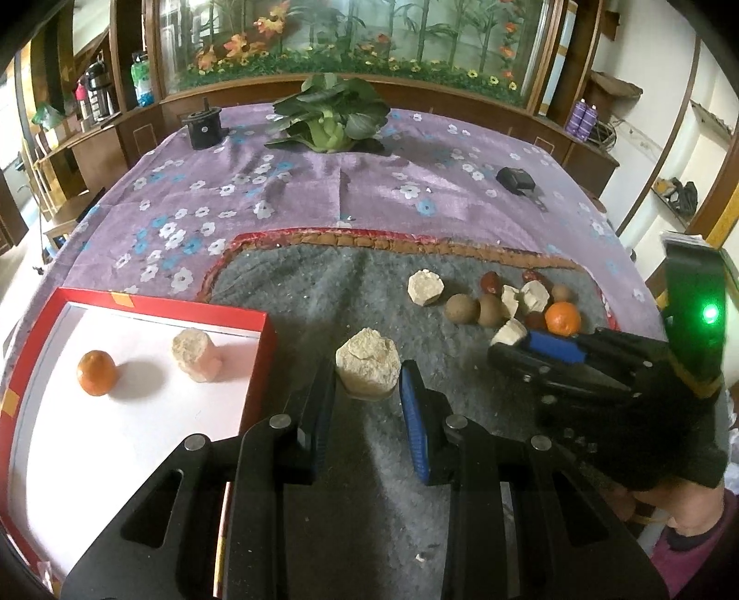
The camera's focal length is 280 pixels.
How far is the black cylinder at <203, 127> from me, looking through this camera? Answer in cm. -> about 34.3cm
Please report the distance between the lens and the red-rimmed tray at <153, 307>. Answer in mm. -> about 163mm
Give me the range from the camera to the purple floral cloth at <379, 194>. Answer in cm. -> about 29.8cm
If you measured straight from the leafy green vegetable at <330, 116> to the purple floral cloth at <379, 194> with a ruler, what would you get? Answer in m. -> about 0.136m
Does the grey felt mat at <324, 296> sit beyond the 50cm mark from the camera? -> no
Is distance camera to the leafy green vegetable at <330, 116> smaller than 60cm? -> yes
